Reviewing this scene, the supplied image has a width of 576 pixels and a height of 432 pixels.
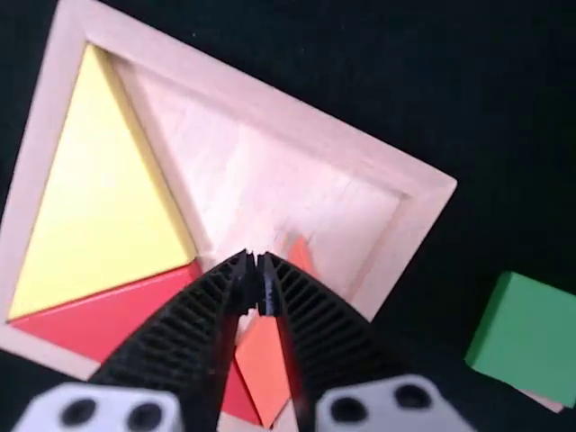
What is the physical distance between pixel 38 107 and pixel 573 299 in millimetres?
176

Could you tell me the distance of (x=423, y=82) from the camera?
12.3cm

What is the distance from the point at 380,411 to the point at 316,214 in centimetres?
7.1

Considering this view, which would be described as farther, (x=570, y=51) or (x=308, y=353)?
(x=570, y=51)

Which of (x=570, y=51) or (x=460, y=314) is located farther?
(x=460, y=314)

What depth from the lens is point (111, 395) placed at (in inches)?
2.93

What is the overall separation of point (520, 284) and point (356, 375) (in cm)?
8.0

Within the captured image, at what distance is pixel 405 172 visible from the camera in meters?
0.129

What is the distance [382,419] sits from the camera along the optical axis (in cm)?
7.0

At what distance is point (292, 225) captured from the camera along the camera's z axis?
0.135m

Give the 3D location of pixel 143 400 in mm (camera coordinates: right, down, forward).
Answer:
(-25, 34, 74)

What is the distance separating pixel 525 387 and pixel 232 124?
127 millimetres

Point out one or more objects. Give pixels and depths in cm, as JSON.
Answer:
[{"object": "green block", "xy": [522, 338], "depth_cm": 13.3}, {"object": "yellow triangle", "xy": [100, 208], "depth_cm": 13.2}, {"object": "red triangle", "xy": [108, 310], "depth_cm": 13.8}, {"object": "square wooden tray", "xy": [270, 100], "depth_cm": 12.3}]

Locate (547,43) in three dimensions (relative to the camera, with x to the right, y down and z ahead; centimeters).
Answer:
(7.8, -4.9, 12.0)

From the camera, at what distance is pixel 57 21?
115 mm

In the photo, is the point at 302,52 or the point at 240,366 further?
the point at 240,366

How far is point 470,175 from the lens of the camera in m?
0.131

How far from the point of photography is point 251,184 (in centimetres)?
13.1
